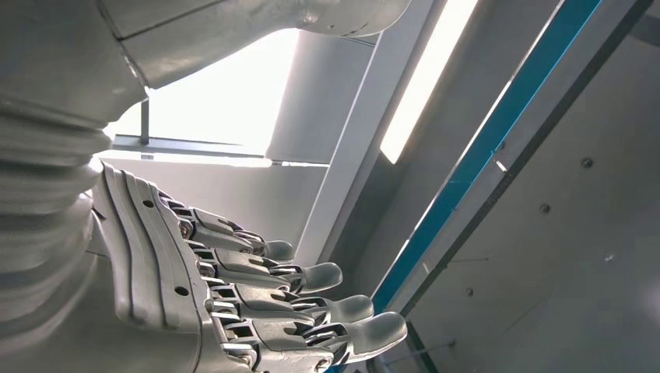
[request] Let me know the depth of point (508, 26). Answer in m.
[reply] 1.76 metres.
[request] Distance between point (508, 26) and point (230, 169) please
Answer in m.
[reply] 1.91 metres.
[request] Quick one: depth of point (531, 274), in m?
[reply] 1.63 metres.
